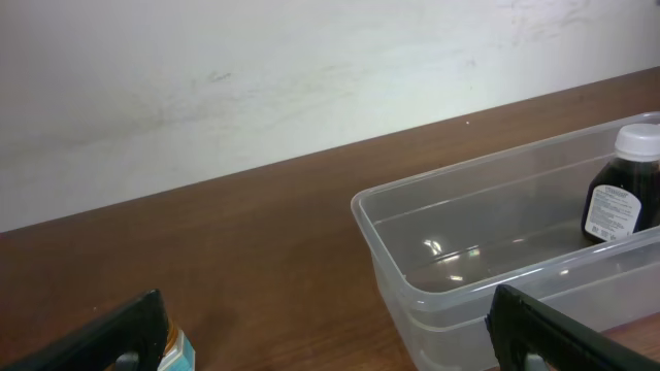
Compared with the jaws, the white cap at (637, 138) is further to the right in the image.
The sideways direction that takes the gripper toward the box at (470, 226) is right.
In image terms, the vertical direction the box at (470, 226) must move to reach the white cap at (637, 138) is up.
